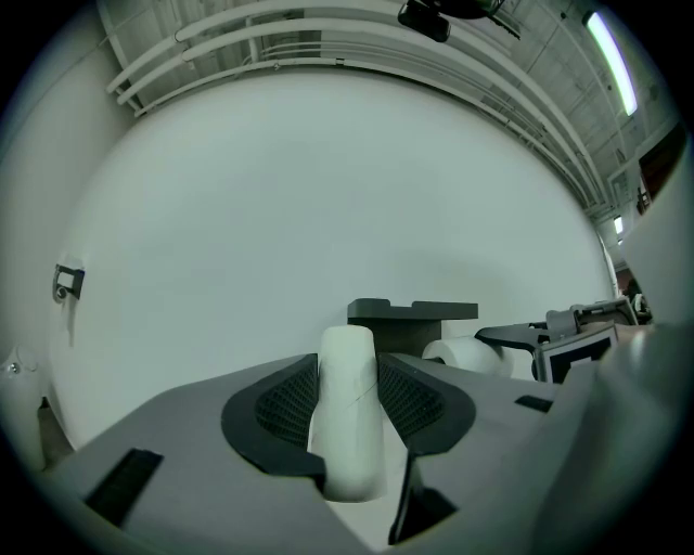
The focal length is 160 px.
- Which one is closer to the lens, the tube at (x=349, y=416) or the point at (x=382, y=194), in this image?
= tube at (x=349, y=416)
- Work out whether the point at (x=280, y=326) or the point at (x=468, y=209) is the more distant one.
= point at (x=468, y=209)
- Let me know the depth of the point at (x=372, y=253). In inches, please. Digits only.
= 11.1
- How far is it from the tube at (x=349, y=416) over to the point at (x=372, y=253)? In inches, please. Digits only.
= 9.5
